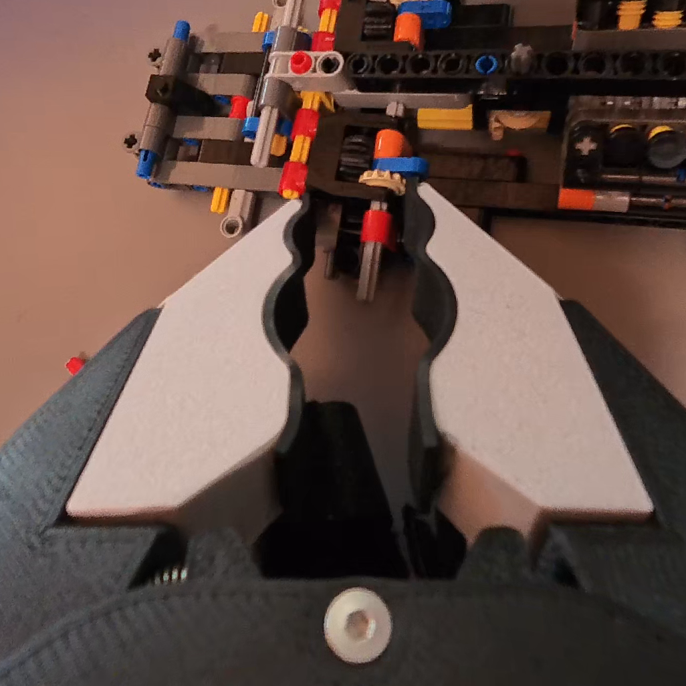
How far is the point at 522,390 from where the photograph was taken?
79 millimetres

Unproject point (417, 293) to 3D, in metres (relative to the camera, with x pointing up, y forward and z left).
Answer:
(0.011, 0.107, -0.015)

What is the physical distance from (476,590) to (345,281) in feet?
0.37

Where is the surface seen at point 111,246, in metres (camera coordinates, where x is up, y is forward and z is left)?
(0.035, 0.185, 0.079)

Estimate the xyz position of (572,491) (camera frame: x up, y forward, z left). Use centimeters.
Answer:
(-1.7, 6.7, -2.8)

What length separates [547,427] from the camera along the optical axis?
0.243 feet

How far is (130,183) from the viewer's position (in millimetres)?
186

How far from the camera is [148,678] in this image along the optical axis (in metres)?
0.05

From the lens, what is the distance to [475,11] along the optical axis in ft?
0.47

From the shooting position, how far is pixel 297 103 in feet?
0.48

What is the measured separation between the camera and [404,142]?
0.13 meters

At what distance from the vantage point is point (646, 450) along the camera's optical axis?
0.07 metres

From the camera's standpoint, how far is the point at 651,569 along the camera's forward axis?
0.199ft
